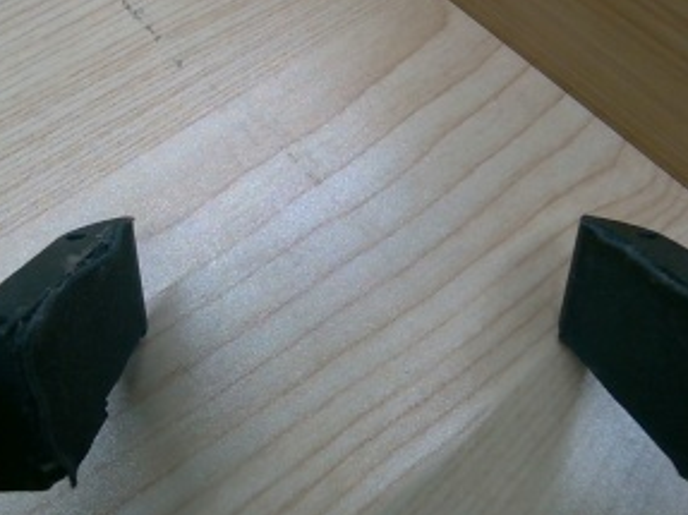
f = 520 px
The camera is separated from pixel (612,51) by 4 in.
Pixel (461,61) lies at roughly 5 in from the camera.
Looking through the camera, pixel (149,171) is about 4 in away.
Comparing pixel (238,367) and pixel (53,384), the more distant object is pixel (238,367).
